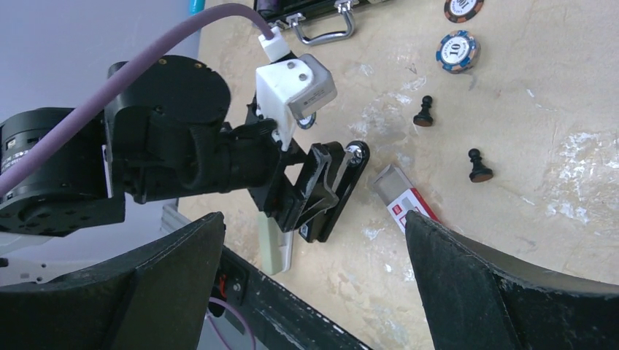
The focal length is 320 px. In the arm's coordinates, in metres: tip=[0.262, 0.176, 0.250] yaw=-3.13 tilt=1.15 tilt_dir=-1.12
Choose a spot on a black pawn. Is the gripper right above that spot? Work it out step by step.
Black pawn: pixel (482, 174)
Going straight down, the gripper lands at: (475, 231)
Gap right in the image ≈ 0.017 m
Gap up in the image ≈ 0.053 m
Image right, in the arm's axes = (cos(yaw), sin(yaw)) = (cos(-3.13), sin(-3.13)) = (-1.000, -0.012)
Image up, in the arm's axes = (-sin(yaw), cos(yaw)) = (0.012, -1.000)
Move = gap right · image right + gap up · image up = 0.017 · (-1.000, -0.012) + 0.053 · (0.012, -1.000) = (-0.016, -0.053) m
Target = tip + move = (0.262, 0.176) + (-0.016, -0.053) = (0.246, 0.123) m
Distance to move = √((-0.016)² + (-0.053)²) = 0.055 m
Lined up (within 0.02 m)? 0.055 ≥ 0.02, so no
